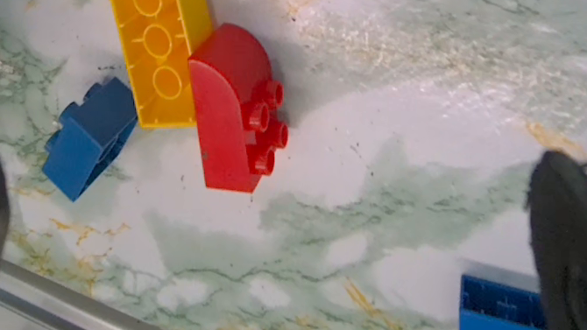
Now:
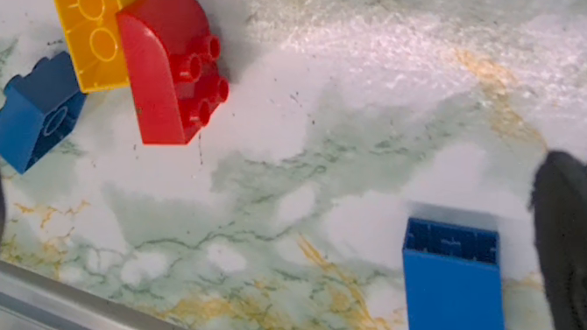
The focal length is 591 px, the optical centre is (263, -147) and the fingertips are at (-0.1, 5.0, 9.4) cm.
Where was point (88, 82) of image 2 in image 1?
[149, 118]
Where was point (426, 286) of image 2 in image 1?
out of view
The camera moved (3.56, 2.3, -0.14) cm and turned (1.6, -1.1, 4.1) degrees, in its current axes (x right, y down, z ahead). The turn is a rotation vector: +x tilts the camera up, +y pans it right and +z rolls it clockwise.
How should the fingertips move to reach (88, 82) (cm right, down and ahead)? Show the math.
In image 1: (149, 118)
Lens distortion: small
Without the rotation = (149, 118) rotated by (-1.6, 1.1, -4.1) degrees = (179, 144)
Disparity in x = 179 - 88 = 91 px
Pixels from centre = 179 - 263 = -84 px
Depth = (focal length · move right - pixels from centre · move ahead) / disparity = (591 · 3.56 - (-84) · (-0.14)) / 91 = (2103.96 - 11.76) / 91 = 2092.2 / 91 = 23.0 cm
Right of the camera ≈ -6.9 cm
Down from the camera ≈ 8.4 cm
From the fingertips = (right, down, depth) - fingertips = (-6.9, 8.4, 23.0) - (-0.1, 5.0, 9.4) = (-6.8, 3.4, 13.6) cm
If I closed now, would that point be between the fingertips? no
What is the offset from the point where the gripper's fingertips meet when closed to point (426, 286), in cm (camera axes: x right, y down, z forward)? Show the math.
In image 1: out of view, so can't triangulate
Depth by eye ≈ 19.9 cm
Right of the camera ≈ 5.4 cm
Down from the camera ≈ 13.7 cm
From the fingertips = (right, down, depth) - fingertips = (5.4, 13.7, 19.9) - (-0.1, 5.0, 9.4) = (5.5, 8.7, 10.5) cm
If I closed now, would that point be between the fingertips? no
